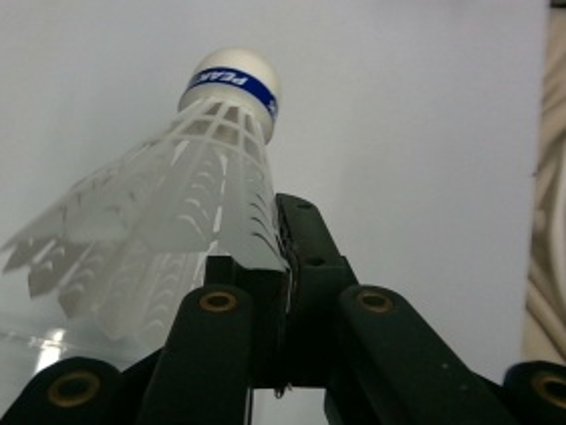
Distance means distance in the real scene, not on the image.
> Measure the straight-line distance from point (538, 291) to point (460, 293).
9.9 cm
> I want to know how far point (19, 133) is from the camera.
27.6 cm
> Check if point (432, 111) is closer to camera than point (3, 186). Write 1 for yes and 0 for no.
0
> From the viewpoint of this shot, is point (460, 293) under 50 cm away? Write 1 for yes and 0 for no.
1
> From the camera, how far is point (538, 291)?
34.5 cm
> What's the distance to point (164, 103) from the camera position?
29.2 cm
